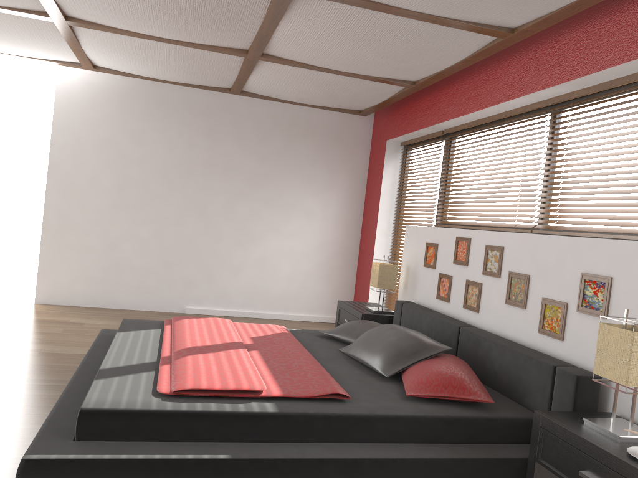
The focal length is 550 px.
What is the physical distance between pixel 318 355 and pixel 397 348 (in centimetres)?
55

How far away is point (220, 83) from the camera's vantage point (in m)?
5.34

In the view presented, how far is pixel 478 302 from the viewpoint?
368 cm

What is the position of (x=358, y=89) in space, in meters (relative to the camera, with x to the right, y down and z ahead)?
(0.35, -1.32, 4.90)

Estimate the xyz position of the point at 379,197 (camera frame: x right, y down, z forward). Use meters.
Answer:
(0.65, -0.45, 6.00)

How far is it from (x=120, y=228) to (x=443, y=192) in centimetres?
332

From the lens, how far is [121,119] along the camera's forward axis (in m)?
5.74

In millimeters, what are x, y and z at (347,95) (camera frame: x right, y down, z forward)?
(267, -1323, 5090)

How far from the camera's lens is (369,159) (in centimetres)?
644

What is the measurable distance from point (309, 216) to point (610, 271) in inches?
157

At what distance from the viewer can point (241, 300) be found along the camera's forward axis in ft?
20.2

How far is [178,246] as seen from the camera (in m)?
5.95

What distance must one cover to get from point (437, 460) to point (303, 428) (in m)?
0.58

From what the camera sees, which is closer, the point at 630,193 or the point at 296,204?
the point at 630,193

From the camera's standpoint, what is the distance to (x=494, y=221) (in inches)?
166

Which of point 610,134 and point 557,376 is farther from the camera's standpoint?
point 610,134

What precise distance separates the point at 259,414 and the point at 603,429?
137cm

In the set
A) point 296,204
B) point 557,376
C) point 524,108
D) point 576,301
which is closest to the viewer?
point 557,376

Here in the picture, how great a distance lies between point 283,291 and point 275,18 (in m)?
3.45

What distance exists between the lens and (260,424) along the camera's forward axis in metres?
2.30

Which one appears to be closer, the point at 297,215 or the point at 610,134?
the point at 610,134

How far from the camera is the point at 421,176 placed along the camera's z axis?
18.3 ft

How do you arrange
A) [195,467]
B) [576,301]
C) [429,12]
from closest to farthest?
[195,467], [576,301], [429,12]
